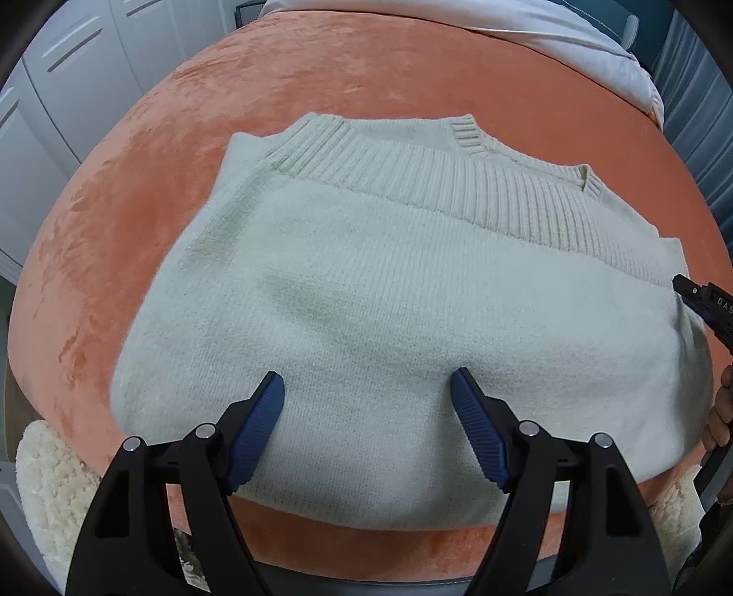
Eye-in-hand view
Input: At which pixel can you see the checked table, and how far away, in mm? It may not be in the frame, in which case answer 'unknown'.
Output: unknown
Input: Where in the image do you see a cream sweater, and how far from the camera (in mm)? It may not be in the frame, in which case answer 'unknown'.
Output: <366, 298>, 131 mm
